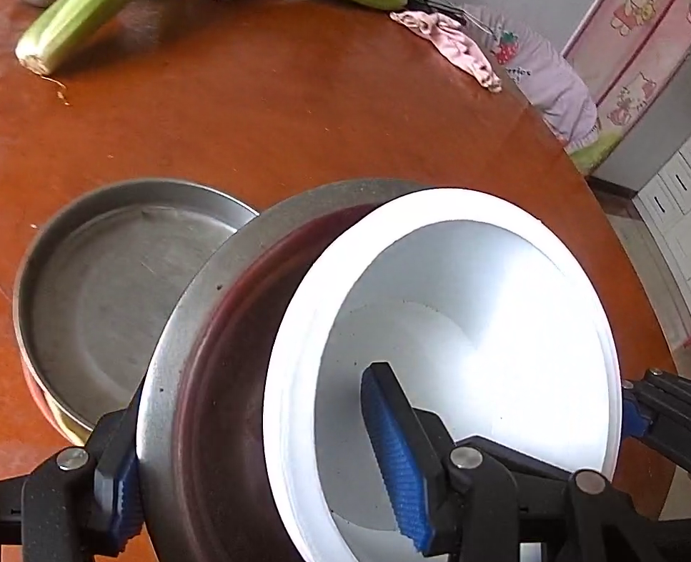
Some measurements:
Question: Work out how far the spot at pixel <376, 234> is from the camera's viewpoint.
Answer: 96 mm

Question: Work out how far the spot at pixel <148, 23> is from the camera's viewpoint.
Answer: 365 mm

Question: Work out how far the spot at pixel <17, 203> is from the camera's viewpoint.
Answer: 211 mm

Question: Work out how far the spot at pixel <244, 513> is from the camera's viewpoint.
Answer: 90 mm

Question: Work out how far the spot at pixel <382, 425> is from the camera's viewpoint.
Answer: 103 mm

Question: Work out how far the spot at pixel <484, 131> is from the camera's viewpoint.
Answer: 493 mm

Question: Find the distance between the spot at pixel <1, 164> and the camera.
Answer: 219 mm

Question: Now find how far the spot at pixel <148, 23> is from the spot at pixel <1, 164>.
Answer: 243 mm

